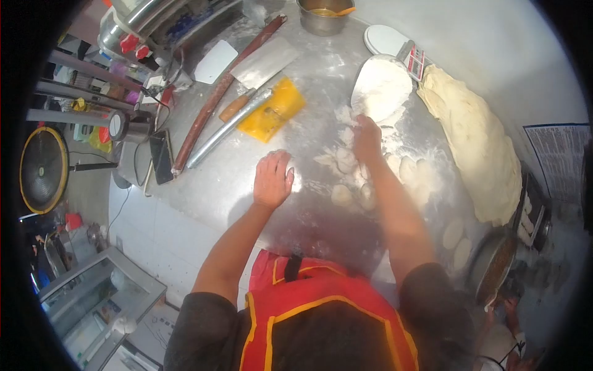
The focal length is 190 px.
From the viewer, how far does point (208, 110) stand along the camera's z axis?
41.2 cm

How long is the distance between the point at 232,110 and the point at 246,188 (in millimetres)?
206

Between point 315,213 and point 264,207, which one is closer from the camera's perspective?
point 264,207

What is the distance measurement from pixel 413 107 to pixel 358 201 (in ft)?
1.112

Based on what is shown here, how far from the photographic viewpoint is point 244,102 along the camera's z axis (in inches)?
16.34

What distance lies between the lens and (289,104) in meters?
0.445

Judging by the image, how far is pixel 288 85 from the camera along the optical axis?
0.440 metres

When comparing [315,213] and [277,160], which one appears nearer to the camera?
[277,160]

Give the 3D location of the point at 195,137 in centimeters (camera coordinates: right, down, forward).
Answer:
(-29.9, -13.3, 42.4)

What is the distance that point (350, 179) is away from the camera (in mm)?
498

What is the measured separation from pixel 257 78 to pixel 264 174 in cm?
25.3

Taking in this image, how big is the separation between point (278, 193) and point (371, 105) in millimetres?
326

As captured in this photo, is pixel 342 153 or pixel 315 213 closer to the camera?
pixel 342 153

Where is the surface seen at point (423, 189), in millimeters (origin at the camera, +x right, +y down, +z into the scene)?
(334, 4, 480)

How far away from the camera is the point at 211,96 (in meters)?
0.404

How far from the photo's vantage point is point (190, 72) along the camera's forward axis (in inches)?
16.19

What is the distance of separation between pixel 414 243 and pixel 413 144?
32.6 cm

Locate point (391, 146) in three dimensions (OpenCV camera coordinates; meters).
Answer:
(0.234, -0.118, 0.487)

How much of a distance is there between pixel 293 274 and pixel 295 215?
15.9 cm

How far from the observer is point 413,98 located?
47.6 cm

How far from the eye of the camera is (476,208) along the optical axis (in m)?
0.517
